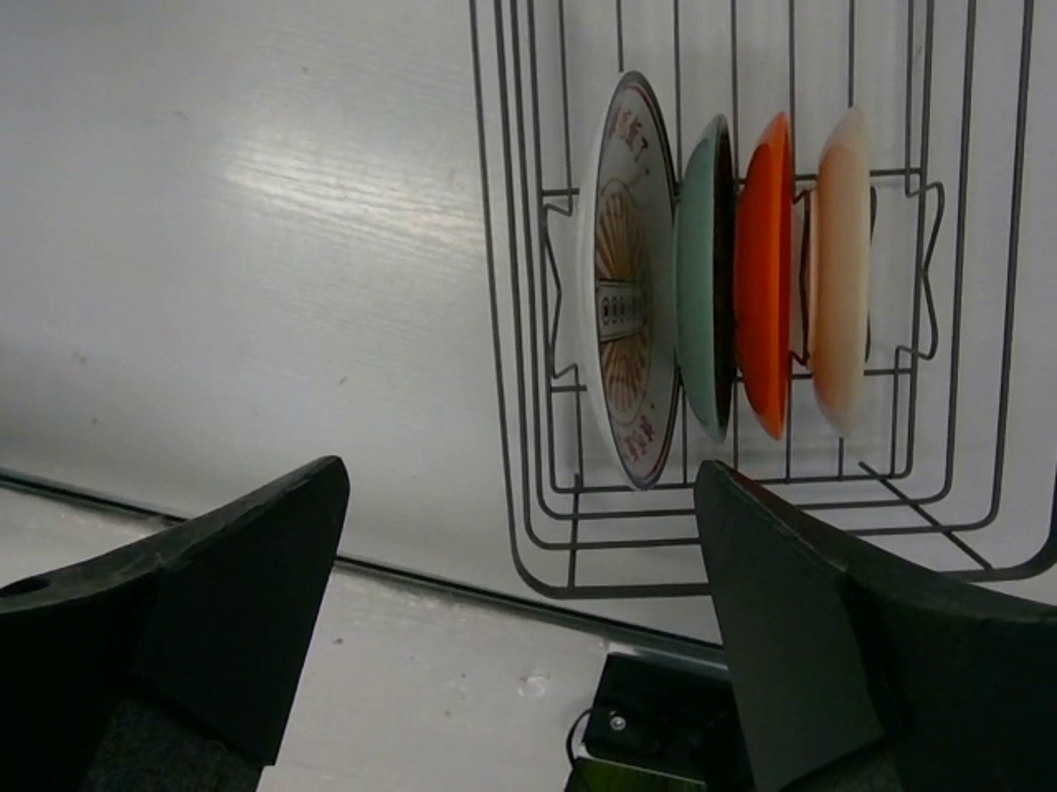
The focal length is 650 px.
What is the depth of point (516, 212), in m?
0.374
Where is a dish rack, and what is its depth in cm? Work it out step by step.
Location: (915, 485)
Edge pixels: (491, 302), (1018, 278)
Apparent size = √((1018 - 491)² + (302 - 278)²) = 528 px
True size ≈ 30.4 cm
Depth = focal length × true size / apparent size = 650 × 30.4 / 528 = 37.4 cm
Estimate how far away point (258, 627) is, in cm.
10.5
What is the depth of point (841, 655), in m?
0.076
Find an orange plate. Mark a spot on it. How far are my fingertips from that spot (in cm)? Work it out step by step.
Where the fingertips would meet: pixel (517, 474), depth ≈ 14.9 cm
Orange plate: pixel (765, 205), depth ≈ 24.9 cm
Forward = object depth - fingertip depth = 24.9 - 14.9 = 10.0 cm
Right of the fingertips ≈ 9.2 cm
Down from the fingertips ≈ -9.1 cm
Straight-line distance = √(forward² + right² + down²) = √(10.0² + 9.2² + (-9.1)²) = 16.4 cm
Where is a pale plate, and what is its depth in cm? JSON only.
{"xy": [621, 403], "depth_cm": 25.8}
